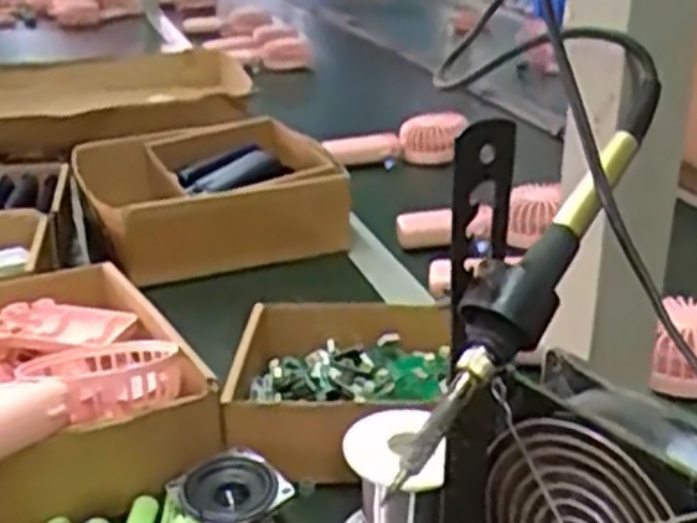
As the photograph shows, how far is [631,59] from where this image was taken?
0.43 metres

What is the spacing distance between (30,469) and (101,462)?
37mm

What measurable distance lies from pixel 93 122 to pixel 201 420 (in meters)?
0.75

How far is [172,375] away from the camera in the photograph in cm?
55.6

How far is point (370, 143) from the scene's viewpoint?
111.6 centimetres

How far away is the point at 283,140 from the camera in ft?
3.13

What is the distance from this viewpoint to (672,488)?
362 millimetres

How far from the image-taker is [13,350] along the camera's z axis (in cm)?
63.4

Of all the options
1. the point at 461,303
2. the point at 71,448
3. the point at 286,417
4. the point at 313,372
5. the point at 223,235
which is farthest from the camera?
the point at 223,235

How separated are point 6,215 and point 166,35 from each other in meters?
1.27

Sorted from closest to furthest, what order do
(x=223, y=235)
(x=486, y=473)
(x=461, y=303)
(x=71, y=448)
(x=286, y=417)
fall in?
(x=461, y=303)
(x=486, y=473)
(x=71, y=448)
(x=286, y=417)
(x=223, y=235)

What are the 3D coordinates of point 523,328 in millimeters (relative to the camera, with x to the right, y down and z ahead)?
(64, 24, 360)

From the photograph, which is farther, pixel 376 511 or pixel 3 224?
pixel 3 224

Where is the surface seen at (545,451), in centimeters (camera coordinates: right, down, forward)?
(8.2, 7.9, 40.9)

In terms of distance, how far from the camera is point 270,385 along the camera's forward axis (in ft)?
1.94

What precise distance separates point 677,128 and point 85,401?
330 millimetres

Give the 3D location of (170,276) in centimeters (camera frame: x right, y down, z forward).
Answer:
(-14.1, 1.2, 78.5)

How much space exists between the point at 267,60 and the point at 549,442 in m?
1.29

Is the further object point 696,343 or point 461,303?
point 696,343

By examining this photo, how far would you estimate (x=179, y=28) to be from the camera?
78.57 inches

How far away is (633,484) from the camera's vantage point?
0.38 m

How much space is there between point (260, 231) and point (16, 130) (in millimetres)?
532

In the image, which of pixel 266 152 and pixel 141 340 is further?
pixel 266 152
